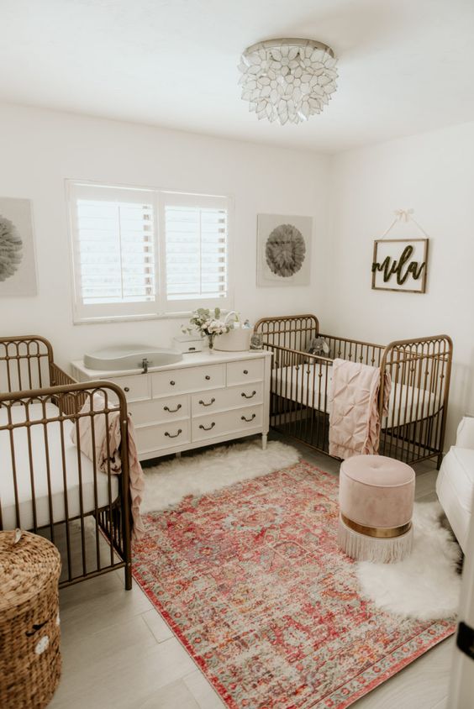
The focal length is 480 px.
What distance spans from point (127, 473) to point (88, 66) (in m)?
1.97

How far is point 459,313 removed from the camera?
11.4 ft

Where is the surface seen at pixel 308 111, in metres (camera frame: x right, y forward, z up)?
(0.35, 2.33, 1.18)

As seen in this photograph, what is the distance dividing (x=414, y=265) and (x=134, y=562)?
2867mm

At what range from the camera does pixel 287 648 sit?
1.86 m

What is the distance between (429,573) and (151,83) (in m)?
2.86

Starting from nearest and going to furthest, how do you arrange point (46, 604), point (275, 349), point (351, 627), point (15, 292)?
point (46, 604) → point (351, 627) → point (15, 292) → point (275, 349)

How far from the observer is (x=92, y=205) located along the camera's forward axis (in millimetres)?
3320

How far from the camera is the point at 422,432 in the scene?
3.67 meters

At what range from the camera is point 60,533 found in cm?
261

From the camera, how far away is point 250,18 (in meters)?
1.89

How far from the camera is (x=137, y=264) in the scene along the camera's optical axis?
140 inches

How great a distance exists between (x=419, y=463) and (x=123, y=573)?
2.32 metres

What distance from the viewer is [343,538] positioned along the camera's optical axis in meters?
2.45

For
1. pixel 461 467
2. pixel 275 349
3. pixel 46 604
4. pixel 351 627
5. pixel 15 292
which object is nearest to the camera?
pixel 46 604

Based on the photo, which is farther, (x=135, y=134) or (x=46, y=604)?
(x=135, y=134)

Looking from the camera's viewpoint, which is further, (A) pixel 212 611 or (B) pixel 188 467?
(B) pixel 188 467

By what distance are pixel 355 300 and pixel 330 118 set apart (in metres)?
1.61

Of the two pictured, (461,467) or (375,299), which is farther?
(375,299)

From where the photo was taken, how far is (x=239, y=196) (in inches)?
156

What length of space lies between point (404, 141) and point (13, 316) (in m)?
3.12

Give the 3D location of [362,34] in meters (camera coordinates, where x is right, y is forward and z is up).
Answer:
(0.52, 2.01, 1.33)

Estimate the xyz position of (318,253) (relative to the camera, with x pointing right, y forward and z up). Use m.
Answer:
(0.76, 4.49, 0.94)
